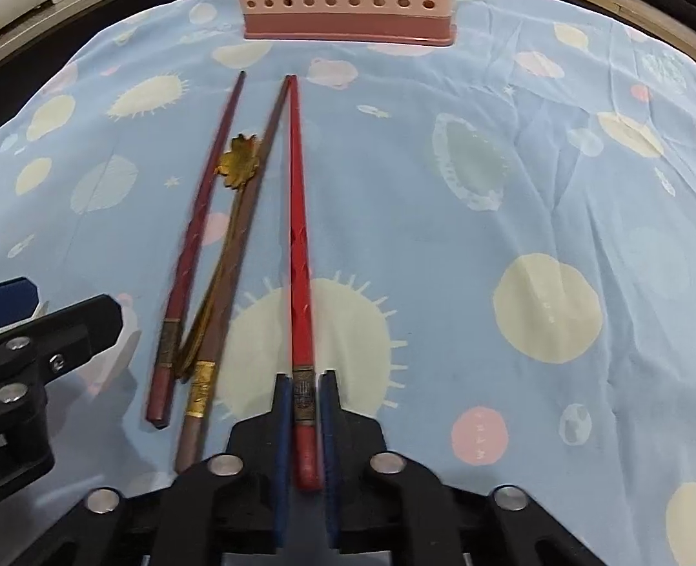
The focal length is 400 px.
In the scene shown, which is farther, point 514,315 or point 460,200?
point 460,200

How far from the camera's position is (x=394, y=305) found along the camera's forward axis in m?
0.14

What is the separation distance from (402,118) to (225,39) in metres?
0.21

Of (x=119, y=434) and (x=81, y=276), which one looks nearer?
(x=119, y=434)

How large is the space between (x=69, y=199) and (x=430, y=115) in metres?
0.21

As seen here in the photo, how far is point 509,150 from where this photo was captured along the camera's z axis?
19.1 cm

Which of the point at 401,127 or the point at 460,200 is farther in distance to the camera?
the point at 401,127

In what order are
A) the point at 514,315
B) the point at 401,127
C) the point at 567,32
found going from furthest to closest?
the point at 567,32, the point at 401,127, the point at 514,315

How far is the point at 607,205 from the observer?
0.17 meters

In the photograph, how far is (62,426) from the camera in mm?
118

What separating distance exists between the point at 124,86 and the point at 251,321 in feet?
0.86

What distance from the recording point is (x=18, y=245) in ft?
0.57

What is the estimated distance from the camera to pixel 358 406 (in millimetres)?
124

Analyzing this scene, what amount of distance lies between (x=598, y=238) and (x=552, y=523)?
0.14m

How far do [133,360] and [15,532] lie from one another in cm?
9.1

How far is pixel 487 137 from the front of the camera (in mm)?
197

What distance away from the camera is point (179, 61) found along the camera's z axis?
279 millimetres

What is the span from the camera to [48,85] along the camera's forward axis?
29.0 centimetres

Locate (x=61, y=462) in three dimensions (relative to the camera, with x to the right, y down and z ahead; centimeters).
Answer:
(-10.5, 6.7, 11.0)

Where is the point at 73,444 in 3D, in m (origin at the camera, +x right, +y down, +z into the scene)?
(-0.101, 0.060, 0.115)

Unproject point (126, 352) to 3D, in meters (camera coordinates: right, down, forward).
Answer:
(-0.085, 0.027, 0.137)

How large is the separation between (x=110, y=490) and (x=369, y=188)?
154 mm

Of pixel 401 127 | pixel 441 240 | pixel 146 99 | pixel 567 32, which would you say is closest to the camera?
pixel 441 240
